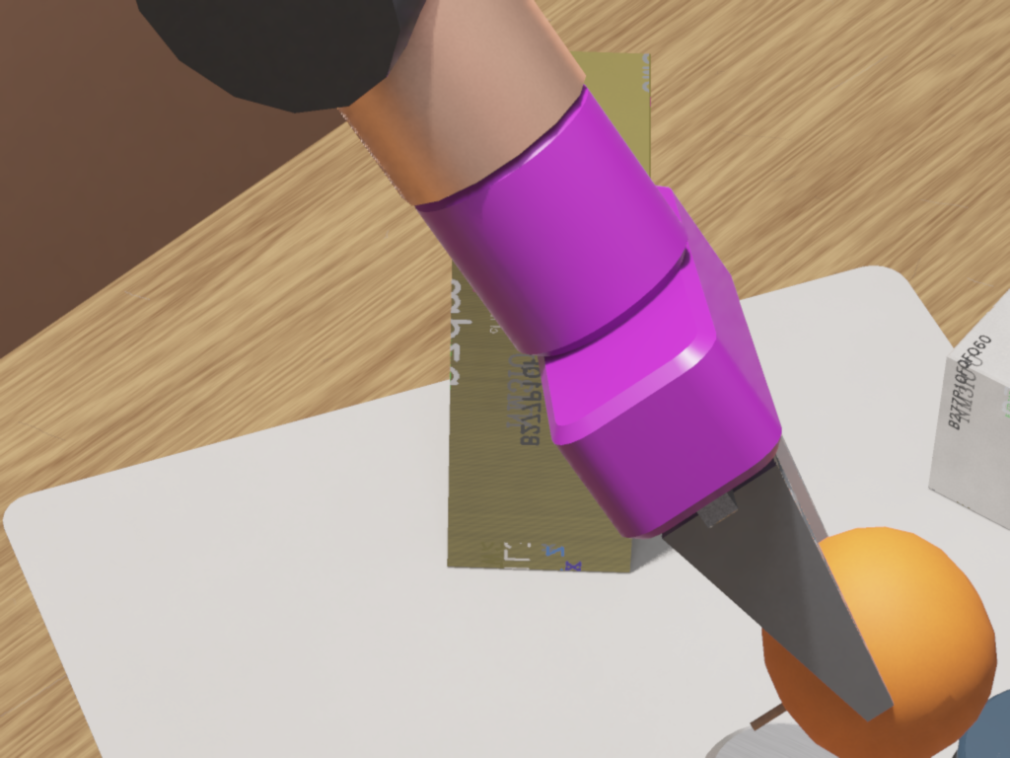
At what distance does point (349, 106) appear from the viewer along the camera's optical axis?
3.006 feet

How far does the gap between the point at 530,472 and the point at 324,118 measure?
22.38 inches

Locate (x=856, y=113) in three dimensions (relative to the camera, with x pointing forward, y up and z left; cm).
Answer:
(160.0, 10.8, -14.3)

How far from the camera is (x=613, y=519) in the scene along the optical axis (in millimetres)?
903

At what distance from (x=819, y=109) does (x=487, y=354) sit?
0.31 metres

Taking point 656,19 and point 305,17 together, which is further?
point 656,19

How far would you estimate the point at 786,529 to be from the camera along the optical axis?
3.024 feet

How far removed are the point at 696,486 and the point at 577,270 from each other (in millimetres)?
62

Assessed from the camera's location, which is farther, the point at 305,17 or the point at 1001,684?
the point at 1001,684

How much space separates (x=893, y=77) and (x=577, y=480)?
1.022 feet

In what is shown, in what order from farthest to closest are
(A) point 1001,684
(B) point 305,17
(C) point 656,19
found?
(C) point 656,19
(A) point 1001,684
(B) point 305,17

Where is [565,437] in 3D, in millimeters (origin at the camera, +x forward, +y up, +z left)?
(894, -13, -14)

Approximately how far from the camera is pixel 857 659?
944 mm

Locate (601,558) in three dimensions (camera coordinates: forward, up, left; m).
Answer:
(1.413, -0.064, -0.035)

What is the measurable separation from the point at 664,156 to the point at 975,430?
0.22 meters

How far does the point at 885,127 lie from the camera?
1594mm

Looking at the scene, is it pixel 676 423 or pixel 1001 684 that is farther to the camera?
pixel 1001 684

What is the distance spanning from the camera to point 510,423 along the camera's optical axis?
136.5 centimetres

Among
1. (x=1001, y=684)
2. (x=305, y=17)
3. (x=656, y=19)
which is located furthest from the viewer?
(x=656, y=19)

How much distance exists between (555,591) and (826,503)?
0.11 metres

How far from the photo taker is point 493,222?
0.92 metres

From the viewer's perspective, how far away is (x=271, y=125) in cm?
188.7

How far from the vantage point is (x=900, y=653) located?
0.95 metres
